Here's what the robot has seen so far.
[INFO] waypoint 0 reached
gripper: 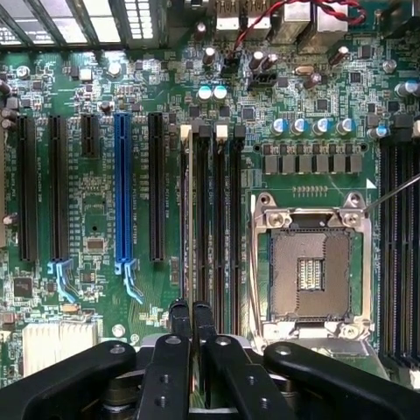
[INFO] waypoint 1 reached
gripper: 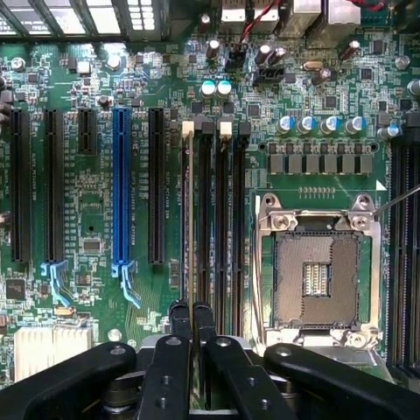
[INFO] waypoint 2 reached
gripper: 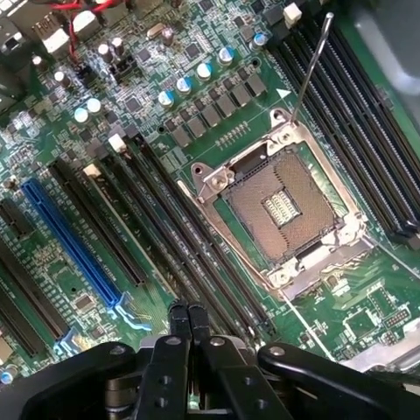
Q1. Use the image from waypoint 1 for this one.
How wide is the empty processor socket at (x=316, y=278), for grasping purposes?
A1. About 1.9 in.

